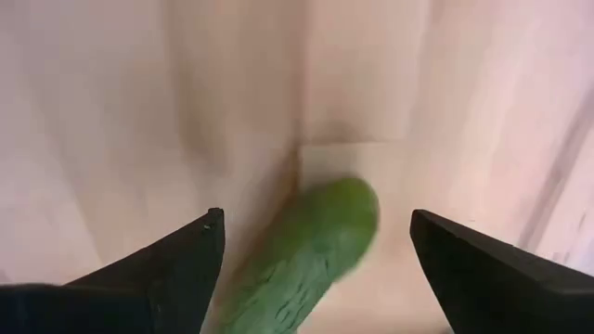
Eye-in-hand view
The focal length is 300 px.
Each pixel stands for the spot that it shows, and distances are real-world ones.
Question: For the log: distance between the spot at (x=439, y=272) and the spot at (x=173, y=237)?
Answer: My estimate is 7.8 cm.

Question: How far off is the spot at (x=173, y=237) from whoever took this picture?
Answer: Approximately 8.0 cm.

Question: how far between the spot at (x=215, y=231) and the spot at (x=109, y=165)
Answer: ~5.9 cm

